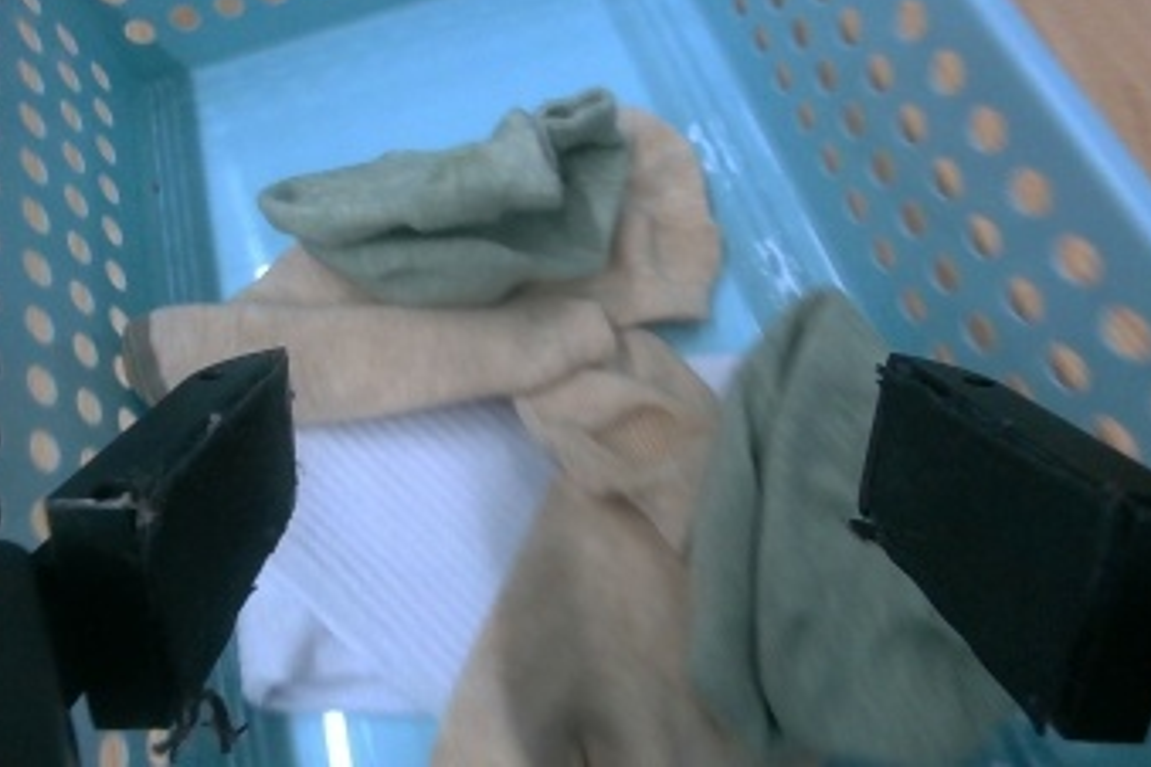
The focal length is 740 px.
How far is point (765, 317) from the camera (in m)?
0.202
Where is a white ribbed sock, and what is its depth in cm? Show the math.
Position in the image: (398, 548)
Endpoints: (343, 706), (436, 412)
Apparent size = √((436 - 343)² + (706 - 412)²) = 308 px
Physical size ≈ 7.1 cm
Distance from the camera = focal length × physical size / apparent size = 740 × 7.1 / 308 = 17.1 cm
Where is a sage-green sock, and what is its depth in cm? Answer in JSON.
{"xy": [806, 599], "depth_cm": 13.1}
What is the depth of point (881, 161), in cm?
17.6
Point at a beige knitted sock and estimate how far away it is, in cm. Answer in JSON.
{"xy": [602, 446], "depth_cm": 15.9}
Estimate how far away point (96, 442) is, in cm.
16.9
